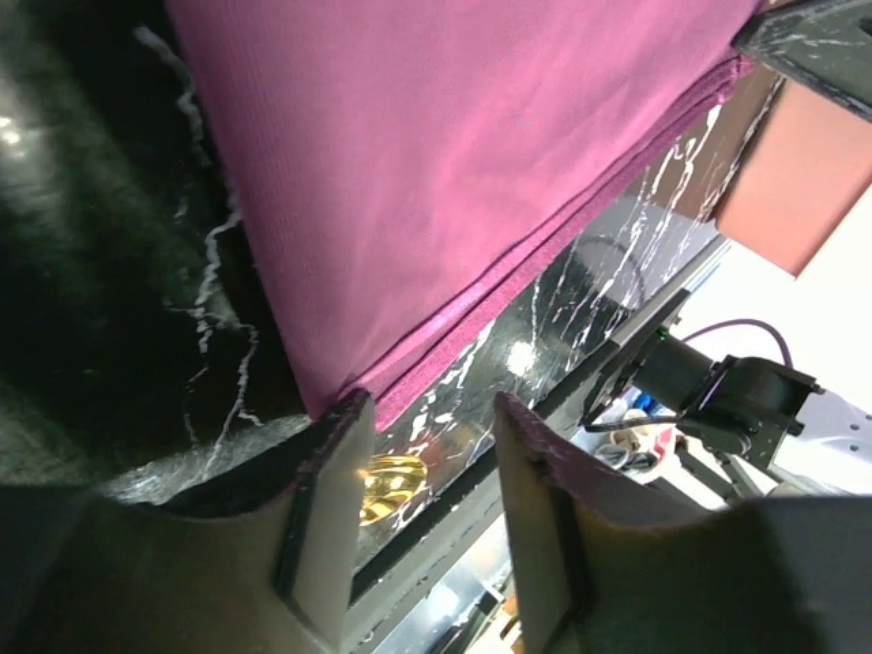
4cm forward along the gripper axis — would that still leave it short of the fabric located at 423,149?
No
